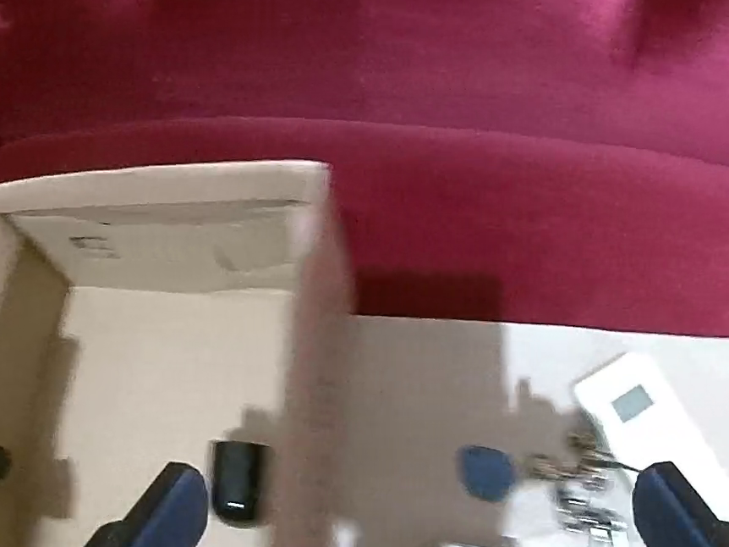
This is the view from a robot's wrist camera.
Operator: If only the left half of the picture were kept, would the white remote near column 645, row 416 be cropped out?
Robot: Yes.
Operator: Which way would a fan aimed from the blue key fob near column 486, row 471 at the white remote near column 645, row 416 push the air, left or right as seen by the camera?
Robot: Right.
